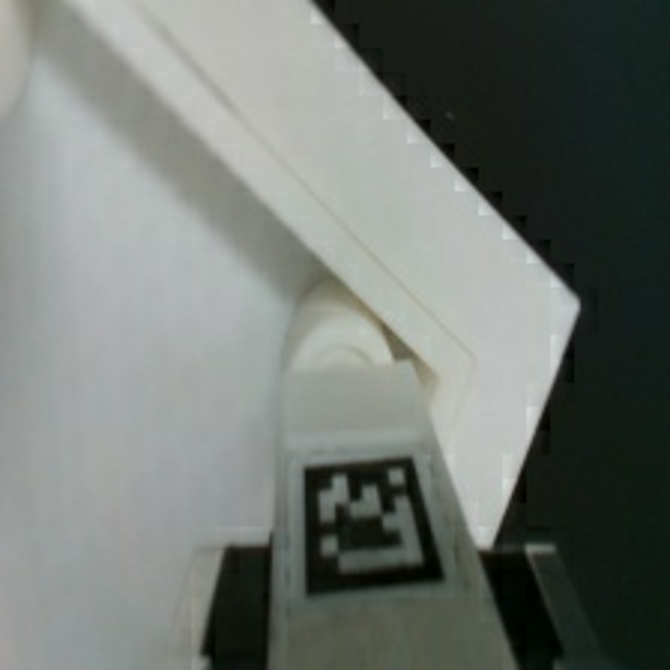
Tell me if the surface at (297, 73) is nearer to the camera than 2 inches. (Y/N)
N.
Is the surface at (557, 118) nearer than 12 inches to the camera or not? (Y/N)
Y.
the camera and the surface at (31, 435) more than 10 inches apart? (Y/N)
N.
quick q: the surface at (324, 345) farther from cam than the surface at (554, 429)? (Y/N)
N.
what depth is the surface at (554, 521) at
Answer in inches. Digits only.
6.4
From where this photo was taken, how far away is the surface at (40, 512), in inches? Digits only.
5.9
